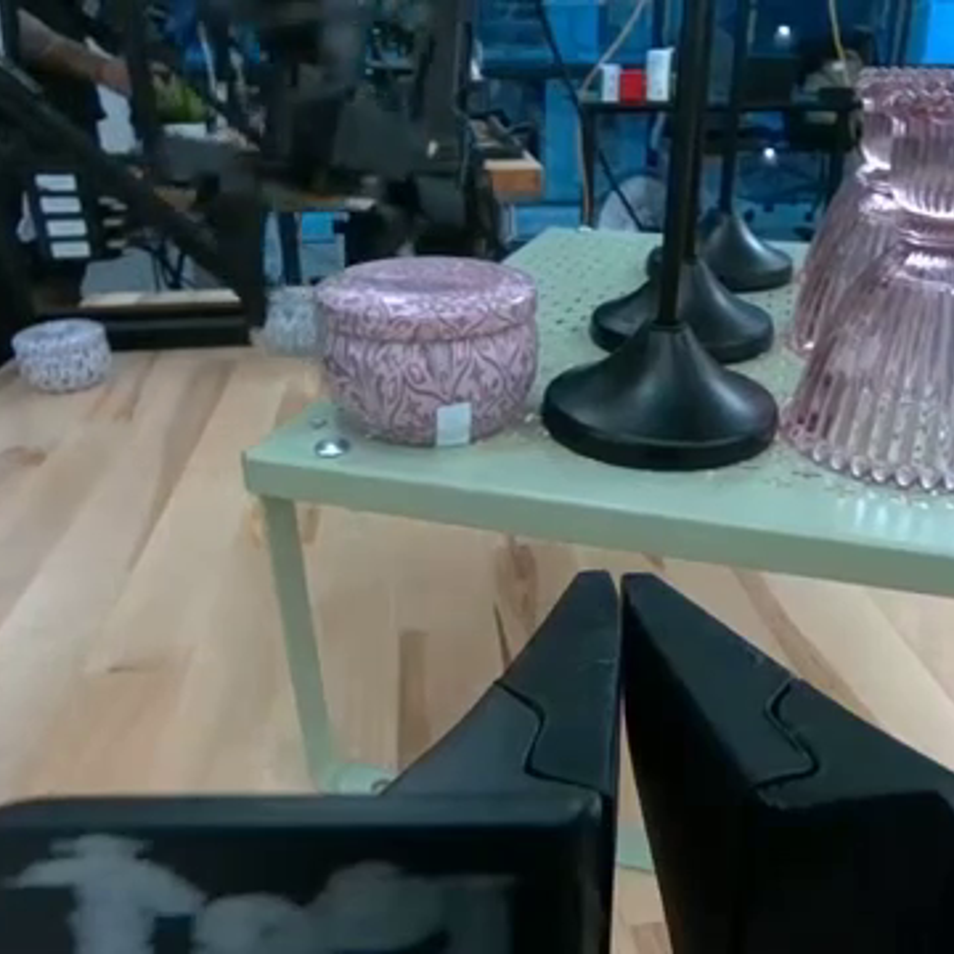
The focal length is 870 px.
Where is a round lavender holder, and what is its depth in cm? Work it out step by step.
Pixel: (430, 359)
Edge pixels: (324, 351), (536, 351)
Size in pixels = 536 − 324 = 212 px
Actual size ≈ 5.7 cm
Depth = focal length × actual size / size in pixels = 870 × 5.7 / 212 = 23.4 cm
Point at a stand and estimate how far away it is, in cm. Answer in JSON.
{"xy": [653, 409], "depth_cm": 22.9}
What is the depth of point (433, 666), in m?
0.365
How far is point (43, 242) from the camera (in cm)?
69.7
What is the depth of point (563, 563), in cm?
43.8
